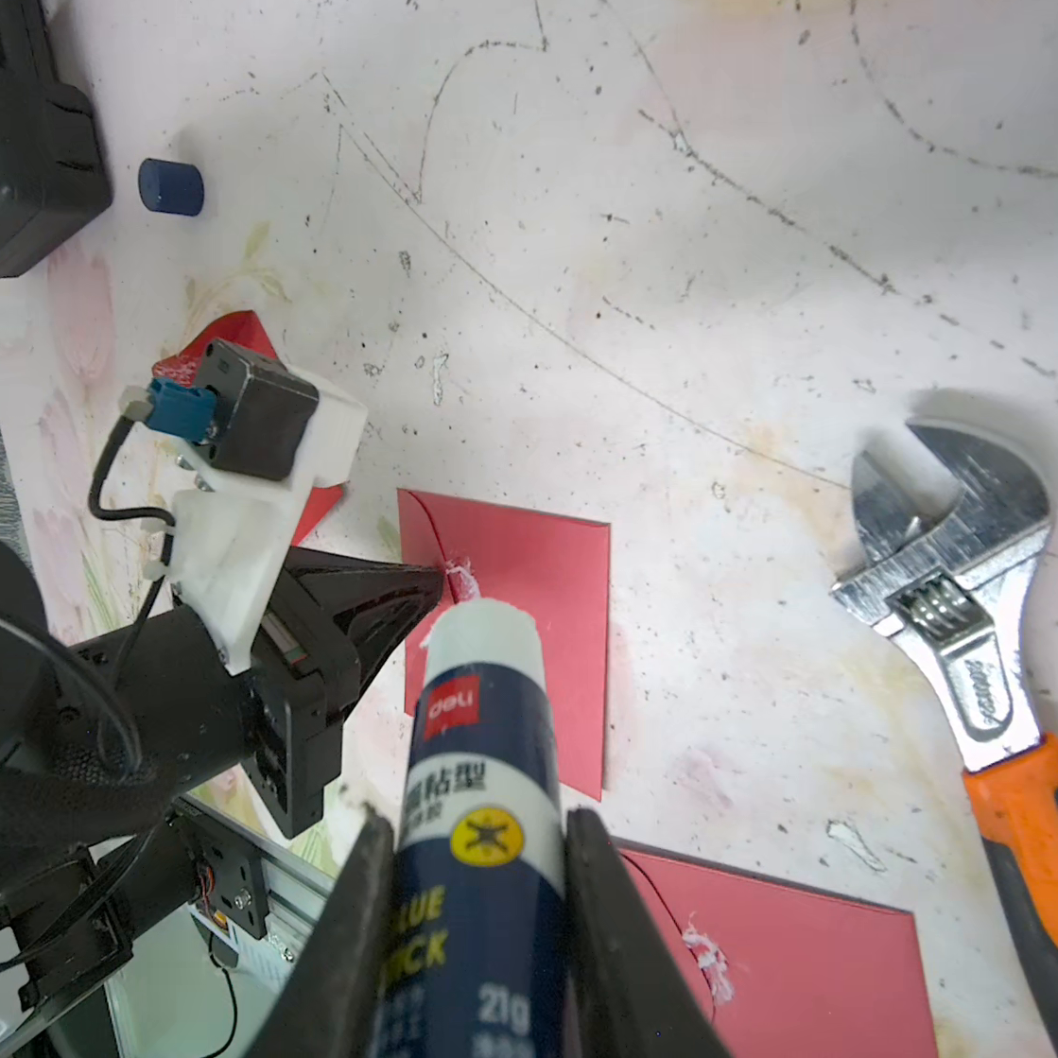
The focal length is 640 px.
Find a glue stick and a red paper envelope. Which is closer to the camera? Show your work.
Glue stick: at (476, 962), depth ≈ 6.8 cm
Red paper envelope: at (797, 962), depth ≈ 22.5 cm
Depths: 6.8 < 22.5
Closer: glue stick
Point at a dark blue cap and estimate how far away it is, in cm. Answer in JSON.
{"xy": [167, 179], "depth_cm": 33.8}
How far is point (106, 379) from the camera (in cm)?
47.3
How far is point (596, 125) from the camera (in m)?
0.212
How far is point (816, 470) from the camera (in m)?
0.192
